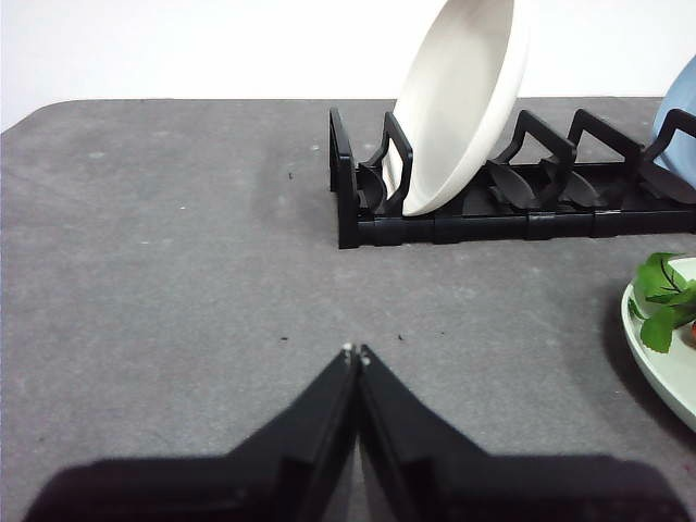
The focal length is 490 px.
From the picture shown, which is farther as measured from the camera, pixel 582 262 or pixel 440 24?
pixel 440 24

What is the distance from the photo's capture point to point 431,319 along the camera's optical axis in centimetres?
32.8

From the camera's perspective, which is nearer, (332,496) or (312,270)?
(332,496)

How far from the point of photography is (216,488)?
5.3 centimetres

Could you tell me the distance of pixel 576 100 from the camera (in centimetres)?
76.7

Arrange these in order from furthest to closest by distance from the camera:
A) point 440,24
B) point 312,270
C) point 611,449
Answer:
point 440,24 → point 312,270 → point 611,449

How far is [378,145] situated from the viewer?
589 mm

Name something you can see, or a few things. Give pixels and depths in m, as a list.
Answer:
- rack (511,200): 0.435 m

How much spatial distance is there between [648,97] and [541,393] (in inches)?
28.22

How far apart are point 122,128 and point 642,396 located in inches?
23.76

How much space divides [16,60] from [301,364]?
0.66 metres

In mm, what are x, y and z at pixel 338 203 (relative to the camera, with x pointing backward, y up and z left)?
(-379, 45, 13)

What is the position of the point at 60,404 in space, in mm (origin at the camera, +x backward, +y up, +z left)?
(-263, -75, 157)

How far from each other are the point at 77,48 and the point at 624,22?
781 mm

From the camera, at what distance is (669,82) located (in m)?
0.80

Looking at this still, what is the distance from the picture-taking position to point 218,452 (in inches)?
9.47

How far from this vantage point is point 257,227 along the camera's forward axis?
418 mm

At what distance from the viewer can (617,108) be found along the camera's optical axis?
73.8 centimetres
